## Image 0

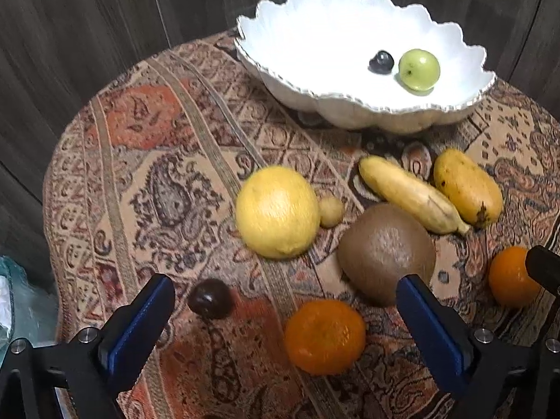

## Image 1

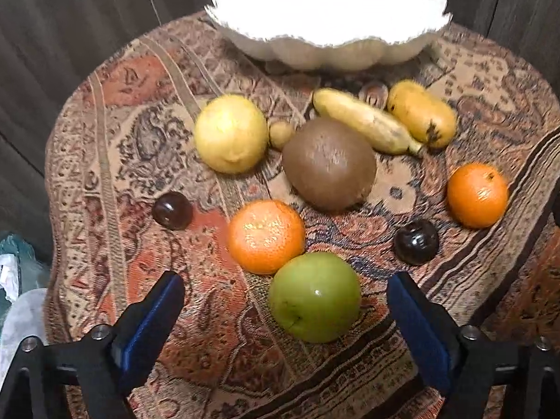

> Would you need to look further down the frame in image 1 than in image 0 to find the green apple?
yes
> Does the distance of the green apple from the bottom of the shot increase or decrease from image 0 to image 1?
decrease
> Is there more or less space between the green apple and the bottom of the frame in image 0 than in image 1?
more
